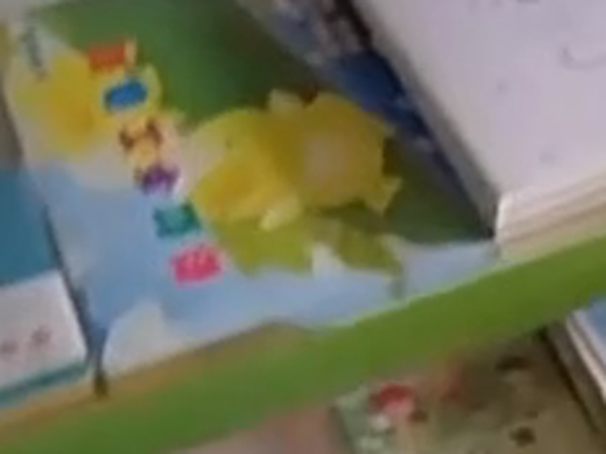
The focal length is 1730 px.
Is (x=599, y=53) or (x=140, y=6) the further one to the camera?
(x=140, y=6)

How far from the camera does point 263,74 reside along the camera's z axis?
2.932 feet

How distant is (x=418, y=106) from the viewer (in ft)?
2.771

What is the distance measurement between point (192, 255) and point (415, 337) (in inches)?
4.28

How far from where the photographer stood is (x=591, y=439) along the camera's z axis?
3.408 feet

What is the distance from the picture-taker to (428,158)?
834mm

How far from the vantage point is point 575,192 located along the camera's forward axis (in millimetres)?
779

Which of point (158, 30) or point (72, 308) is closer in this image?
point (72, 308)

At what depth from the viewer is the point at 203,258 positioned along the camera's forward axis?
79.9cm

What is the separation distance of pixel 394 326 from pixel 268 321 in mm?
59

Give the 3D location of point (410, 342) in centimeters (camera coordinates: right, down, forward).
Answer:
(5.0, 5.3, 80.0)

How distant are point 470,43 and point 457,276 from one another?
12.3cm

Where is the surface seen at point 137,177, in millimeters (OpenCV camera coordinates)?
(-79, -24, 848)

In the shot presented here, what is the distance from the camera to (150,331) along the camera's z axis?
776mm

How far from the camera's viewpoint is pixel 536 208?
77.7 centimetres

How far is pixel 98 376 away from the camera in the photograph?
0.767 metres

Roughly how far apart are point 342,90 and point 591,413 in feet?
0.978

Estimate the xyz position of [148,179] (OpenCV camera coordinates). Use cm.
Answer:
(-7.4, -2.3, 84.6)

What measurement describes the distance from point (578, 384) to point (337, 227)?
1.058 feet

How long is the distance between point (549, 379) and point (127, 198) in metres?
0.349
